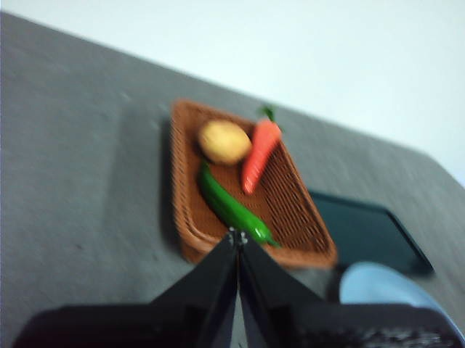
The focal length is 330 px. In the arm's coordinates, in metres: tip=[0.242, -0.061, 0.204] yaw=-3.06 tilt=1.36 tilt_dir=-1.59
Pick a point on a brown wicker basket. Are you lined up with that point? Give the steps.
Brown wicker basket: pixel (299, 229)
Where the gripper would land if lowered straight down: below the picture
Offset right in the picture ≈ 0.160 m
Offset up in the picture ≈ 0.222 m
Picture right, in the arm's axes = (cos(yaw), sin(yaw)) = (cos(-3.06), sin(-3.06)) = (-0.997, -0.082)
Picture up, in the arm's axes = (-sin(yaw), cos(yaw)) = (0.082, -0.997)
Move = offset right × picture right + offset up × picture up = 0.160 × (-0.997, -0.082) + 0.222 × (0.082, -0.997) = (-0.141, -0.234) m
Goal = tip + move = (0.242, -0.061) + (-0.141, -0.234) = (0.101, -0.295) m
Length of the move = √((-0.141)² + (-0.234)²) = 0.273 m
Lined up (within 0.02 m)? 0.273 ≥ 0.02, so no
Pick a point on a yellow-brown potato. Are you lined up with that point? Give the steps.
Yellow-brown potato: pixel (224, 141)
Where the gripper would land if lowered straight down: below the picture
Offset right in the picture ≈ 0.040 m
Offset up in the picture ≈ 0.332 m
Picture right, in the arm's axes = (cos(yaw), sin(yaw)) = (cos(-3.06), sin(-3.06)) = (-0.997, -0.082)
Picture up, in the arm's axes = (-sin(yaw), cos(yaw)) = (0.082, -0.997)
Move = offset right × picture right + offset up × picture up = 0.040 × (-0.997, -0.082) + 0.332 × (0.082, -0.997) = (-0.013, -0.334) m
Goal = tip + move = (0.242, -0.061) + (-0.013, -0.334) = (0.229, -0.395) m
Length of the move = √((-0.013)² + (-0.334)²) = 0.334 m
Lined up (within 0.02 m)? 0.334 ≥ 0.02, so no
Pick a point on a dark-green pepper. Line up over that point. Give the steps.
Dark-green pepper: pixel (231, 206)
Where the gripper would land if lowered straight down: below the picture
Offset right in the picture ≈ 0.062 m
Offset up in the picture ≈ 0.222 m
Picture right, in the arm's axes = (cos(yaw), sin(yaw)) = (cos(-3.06), sin(-3.06)) = (-0.997, -0.082)
Picture up, in the arm's axes = (-sin(yaw), cos(yaw)) = (0.082, -0.997)
Move = offset right × picture right + offset up × picture up = 0.062 × (-0.997, -0.082) + 0.222 × (0.082, -0.997) = (-0.044, -0.226) m
Goal = tip + move = (0.242, -0.061) + (-0.044, -0.226) = (0.198, -0.287) m
Length of the move = √((-0.044)² + (-0.226)²) = 0.230 m
Already lined up (within 0.02 m)? 0.230 ≥ 0.02, so no
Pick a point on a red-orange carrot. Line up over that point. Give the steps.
Red-orange carrot: pixel (259, 154)
Where the gripper would land if lowered straight down: below the picture
Offset right in the picture ≈ 0.101 m
Offset up in the picture ≈ 0.349 m
Picture right, in the arm's axes = (cos(yaw), sin(yaw)) = (cos(-3.06), sin(-3.06)) = (-0.997, -0.082)
Picture up, in the arm's axes = (-sin(yaw), cos(yaw)) = (0.082, -0.997)
Move = offset right × picture right + offset up × picture up = 0.101 × (-0.997, -0.082) + 0.349 × (0.082, -0.997) = (-0.072, -0.356) m
Goal = tip + move = (0.242, -0.061) + (-0.072, -0.356) = (0.170, -0.417) m
Length of the move = √((-0.072)² + (-0.356)²) = 0.363 m
Already lined up (within 0.02 m)? 0.363 ≥ 0.02, so no
